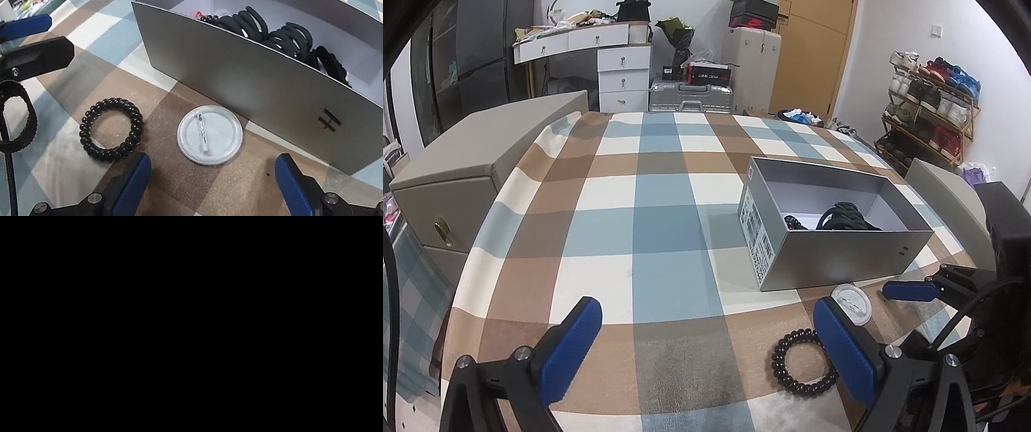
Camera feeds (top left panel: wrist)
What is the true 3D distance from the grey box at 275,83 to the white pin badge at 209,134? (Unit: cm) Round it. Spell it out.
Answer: Five centimetres
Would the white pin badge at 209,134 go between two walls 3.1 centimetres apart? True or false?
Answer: False
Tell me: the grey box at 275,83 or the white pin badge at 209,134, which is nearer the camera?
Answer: The grey box
